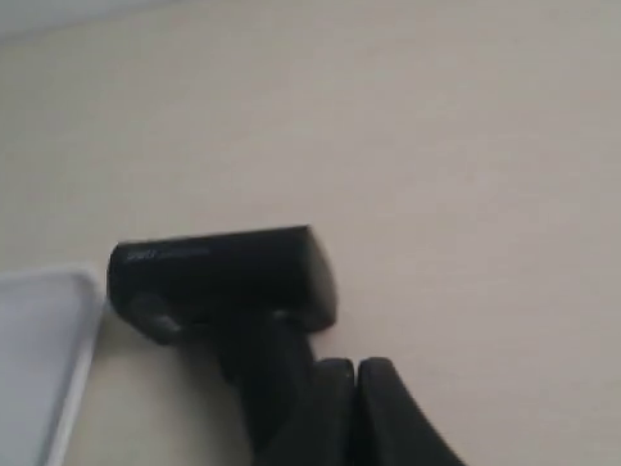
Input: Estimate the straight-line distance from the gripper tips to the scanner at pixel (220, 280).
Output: 17.4 centimeters
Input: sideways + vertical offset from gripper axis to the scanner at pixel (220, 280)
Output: left 5.9 centimeters, down 4.7 centimeters
